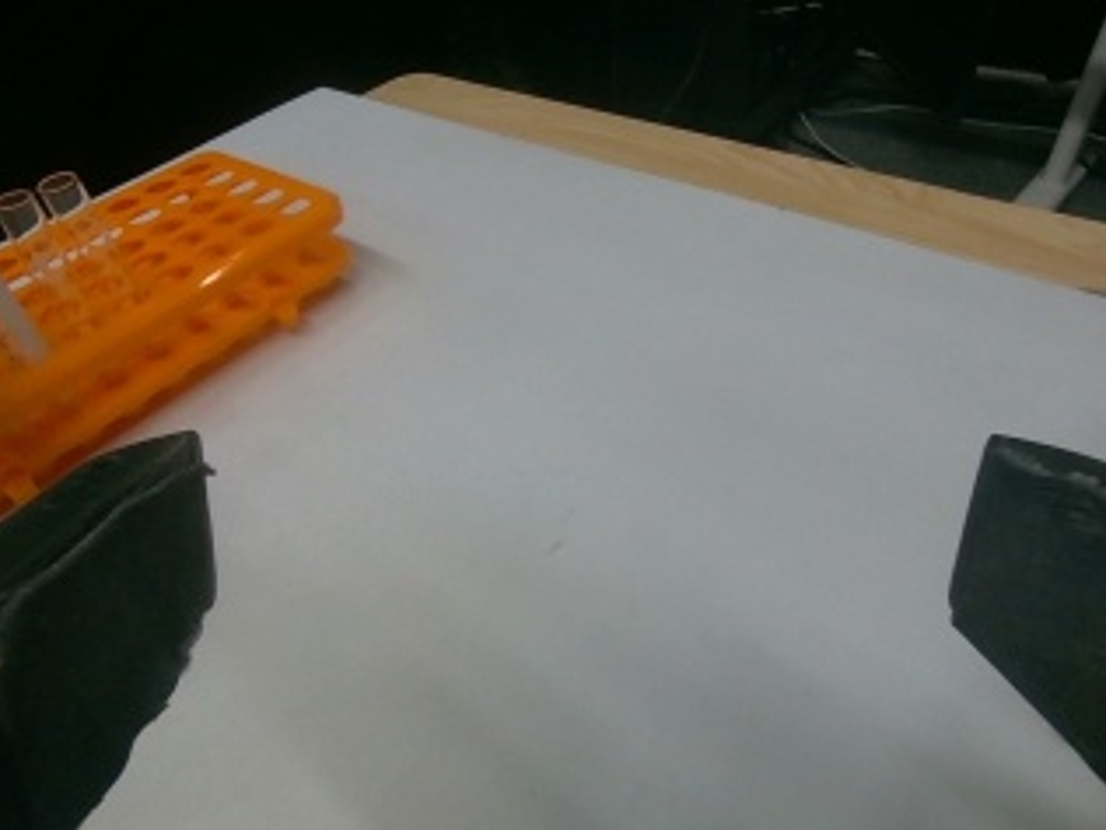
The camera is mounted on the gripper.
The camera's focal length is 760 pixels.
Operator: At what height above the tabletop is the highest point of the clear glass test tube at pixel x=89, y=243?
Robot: 10.3 centimeters
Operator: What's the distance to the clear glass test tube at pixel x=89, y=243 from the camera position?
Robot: 30.0 centimeters
